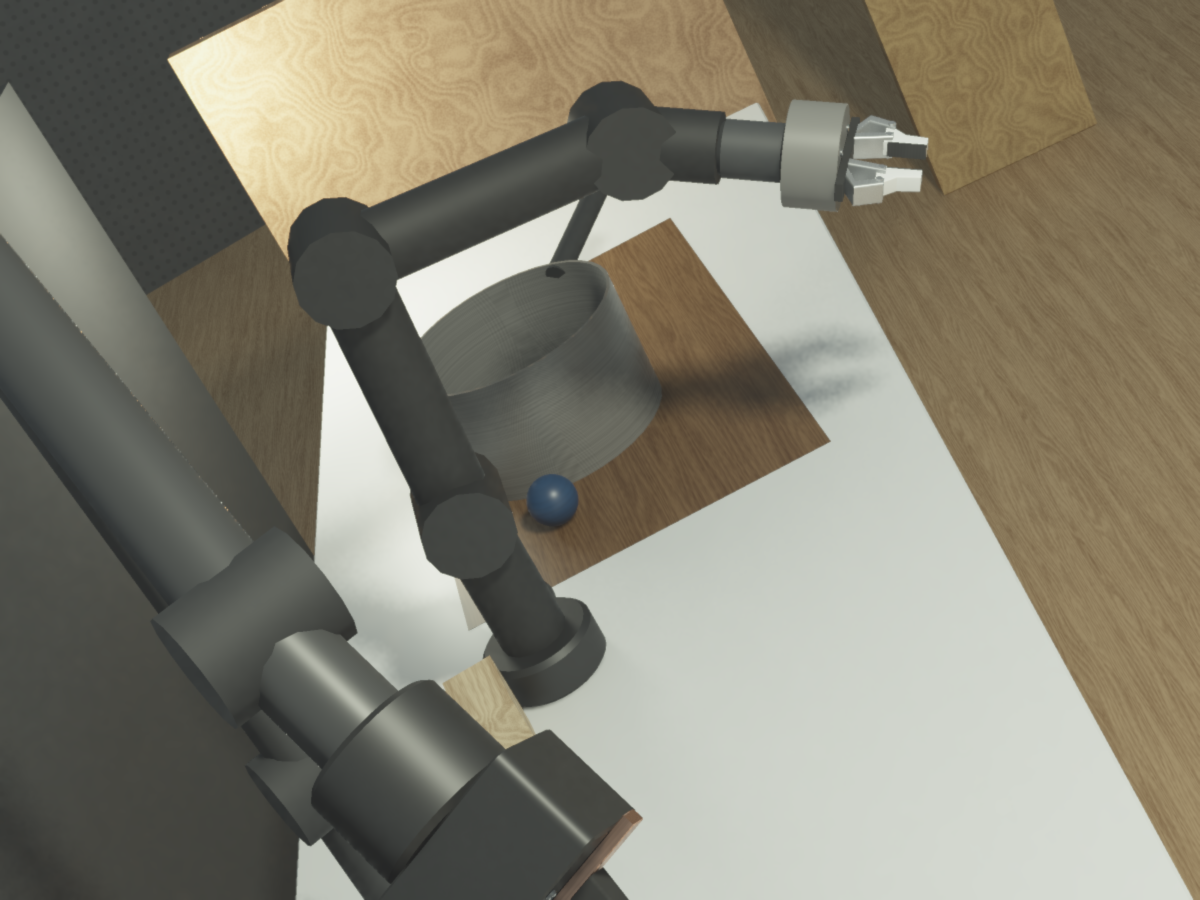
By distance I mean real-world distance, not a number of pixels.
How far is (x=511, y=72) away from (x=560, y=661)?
93.7cm

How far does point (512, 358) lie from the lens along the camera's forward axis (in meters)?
1.824

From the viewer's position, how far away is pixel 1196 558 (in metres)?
2.271

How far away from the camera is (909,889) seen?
44.02 inches

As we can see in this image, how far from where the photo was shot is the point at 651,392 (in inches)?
67.27

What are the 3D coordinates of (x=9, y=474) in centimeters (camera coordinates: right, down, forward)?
(-50.0, 2.1, 168.1)

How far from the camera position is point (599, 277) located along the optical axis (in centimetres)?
173.5

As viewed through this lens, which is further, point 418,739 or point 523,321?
point 523,321

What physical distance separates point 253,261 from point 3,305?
147.13 inches

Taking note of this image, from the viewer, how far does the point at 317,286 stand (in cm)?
126.1

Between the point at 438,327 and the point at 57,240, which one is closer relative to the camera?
the point at 438,327

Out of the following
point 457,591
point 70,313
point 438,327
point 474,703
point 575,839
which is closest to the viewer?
point 575,839

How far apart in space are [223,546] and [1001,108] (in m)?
2.601

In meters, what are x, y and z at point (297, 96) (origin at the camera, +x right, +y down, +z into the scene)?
(-0.327, -0.382, 2.144)

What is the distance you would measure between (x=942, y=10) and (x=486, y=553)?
2.043 meters

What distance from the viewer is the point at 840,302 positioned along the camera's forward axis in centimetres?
172.7

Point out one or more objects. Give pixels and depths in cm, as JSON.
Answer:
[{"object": "pot", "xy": [559, 391], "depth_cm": 163.5}]

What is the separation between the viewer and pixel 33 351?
35.57 inches
